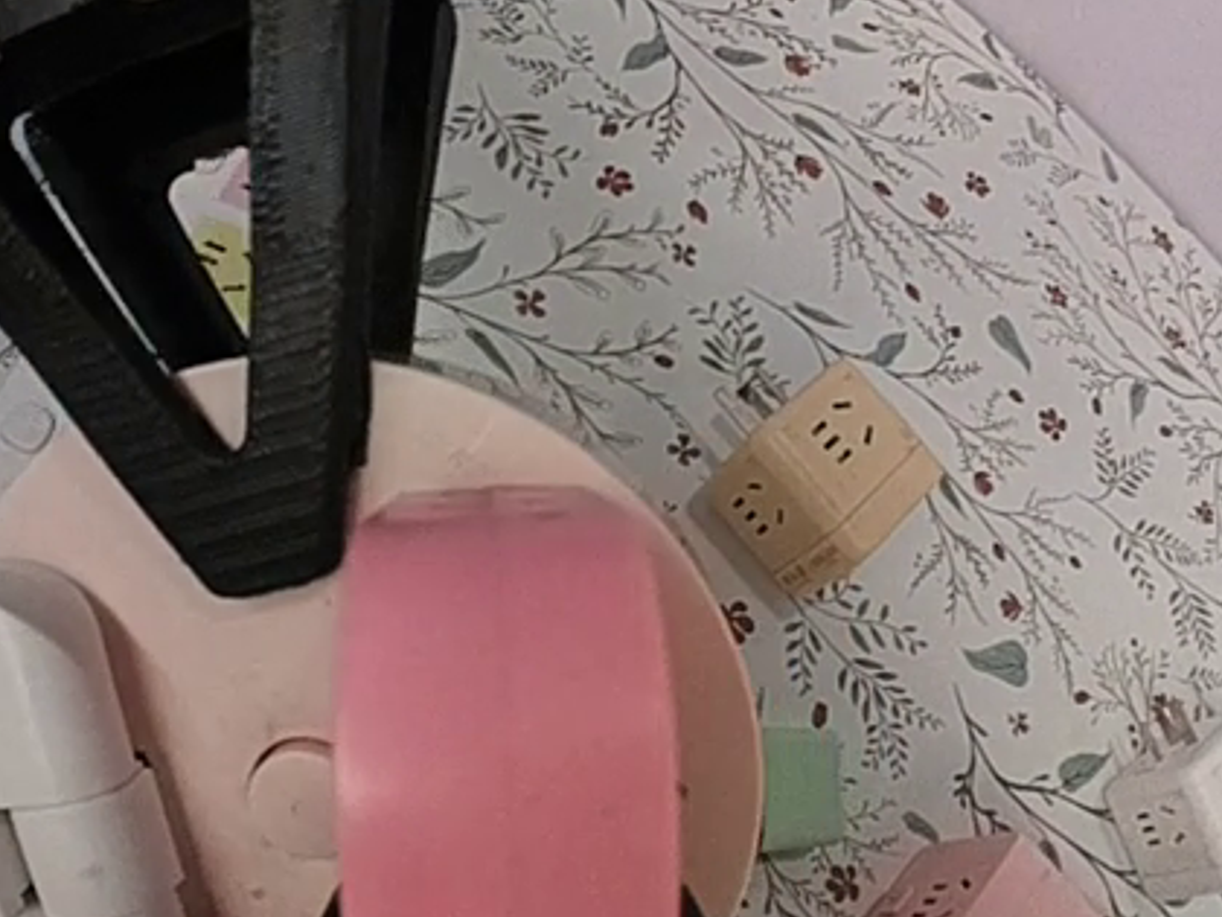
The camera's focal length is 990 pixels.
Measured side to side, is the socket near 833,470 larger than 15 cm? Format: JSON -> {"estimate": false}
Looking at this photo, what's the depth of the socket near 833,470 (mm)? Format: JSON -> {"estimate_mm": 311}
